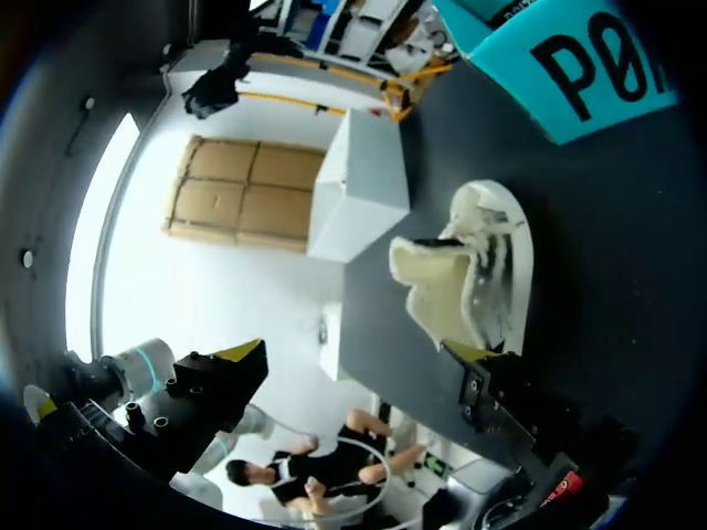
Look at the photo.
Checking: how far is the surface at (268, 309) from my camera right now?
147.3 cm
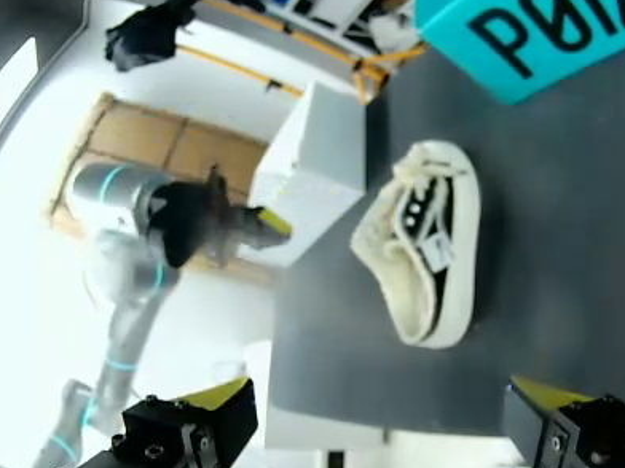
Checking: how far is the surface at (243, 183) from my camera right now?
177.9 cm
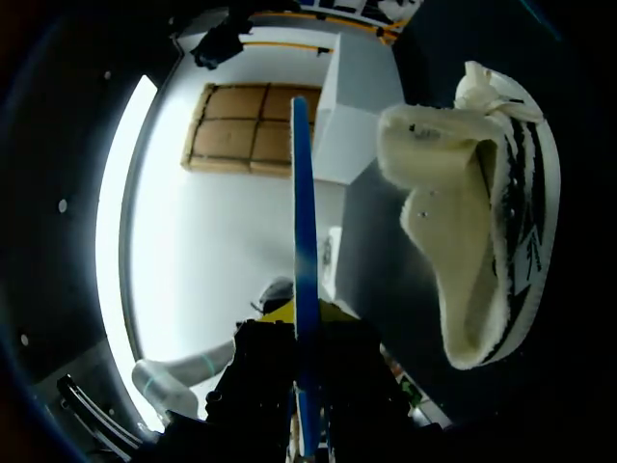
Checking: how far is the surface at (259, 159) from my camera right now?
137.2 cm
